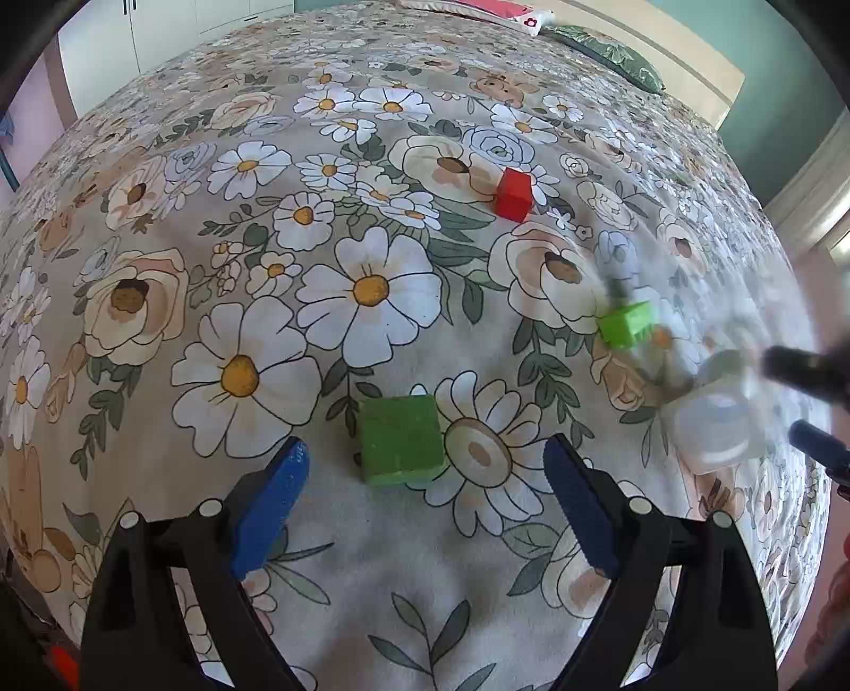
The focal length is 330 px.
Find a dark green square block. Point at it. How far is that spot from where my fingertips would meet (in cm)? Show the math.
Where the fingertips would meet: pixel (428, 438), depth ≈ 13.1 cm
Dark green square block: pixel (401, 438), depth ≈ 11.3 cm
Forward = object depth − fingertip depth = 11.3 − 13.1 = -1.8 cm
Right of the fingertips ≈ -0.9 cm
Down from the fingertips ≈ -0.4 cm
Distance = √(forward² + right² + down²) = √((-1.8)² + (-0.9)² + (-0.4)²) = 2.1 cm
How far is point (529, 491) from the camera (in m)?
0.132
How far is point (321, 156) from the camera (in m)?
0.196
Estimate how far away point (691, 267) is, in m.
0.237
